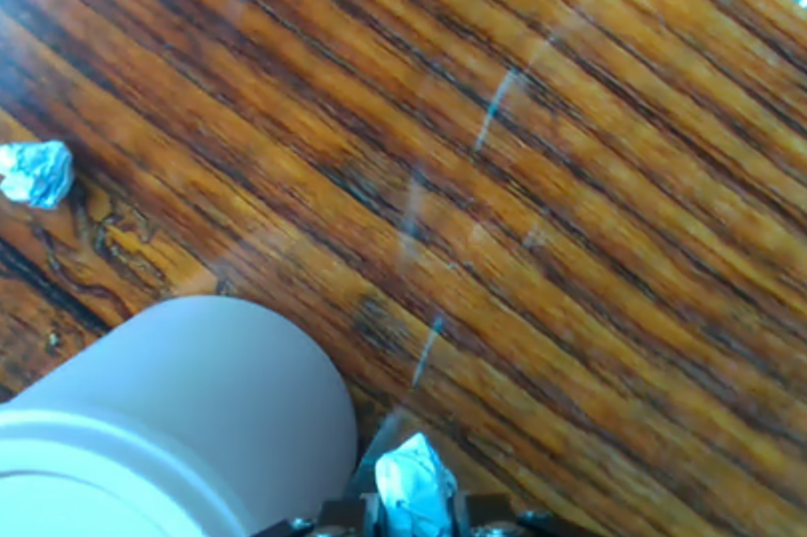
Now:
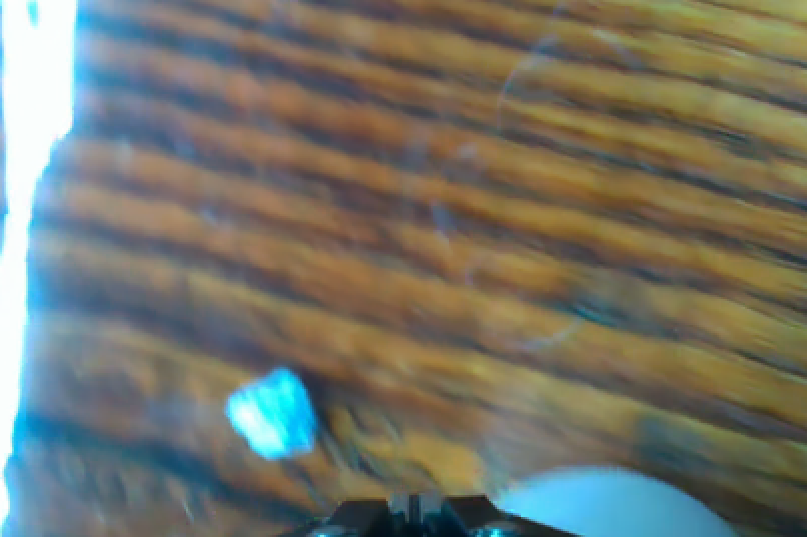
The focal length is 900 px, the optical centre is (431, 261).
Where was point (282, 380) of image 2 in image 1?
[55, 147]
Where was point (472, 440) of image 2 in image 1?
[215, 264]
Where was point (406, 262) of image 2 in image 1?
[208, 80]
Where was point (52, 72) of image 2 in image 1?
out of view
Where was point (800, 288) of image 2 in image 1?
[540, 235]
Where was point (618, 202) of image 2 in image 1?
[414, 99]
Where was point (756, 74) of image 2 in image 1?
[571, 30]
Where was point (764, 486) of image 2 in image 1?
[451, 393]
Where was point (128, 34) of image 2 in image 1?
out of view
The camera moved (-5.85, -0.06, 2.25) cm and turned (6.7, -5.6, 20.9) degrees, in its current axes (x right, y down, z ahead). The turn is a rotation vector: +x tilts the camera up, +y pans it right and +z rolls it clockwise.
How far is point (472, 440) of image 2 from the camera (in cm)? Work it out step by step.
Same point in image 1: (215, 264)
Lens distortion: small
With the camera's turn undone = (215, 264) rotated by (-6.7, 5.6, -20.9) degrees = (336, 427)
Disparity in x = 336 - 472 = -136 px
Pixels from centre = 336 - 431 = -95 px
Depth = (focal length · move right - pixels from centre · move ahead) / disparity = (900 · (-5.85) - (-95) · 2.25) / (-136) = (-5265 - (-213.75)) / (-136) = -5051.25 / (-136) = 37.1 cm
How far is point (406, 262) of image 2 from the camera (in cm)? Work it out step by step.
Same point in image 1: (208, 80)
Lens distortion: small
With the camera's turn undone = (208, 80) rotated by (-6.7, 5.6, -20.9) degrees = (270, 260)
Disparity in x = 270 - 406 = -136 px
Pixels from centre = 270 - 431 = -161 px
Depth = (focal length · move right - pixels from centre · move ahead) / disparity = (900 · (-5.85) - (-161) · 2.25) / (-136) = (-5265 - (-362.25)) / (-136) = -4902.75 / (-136) = 36.0 cm
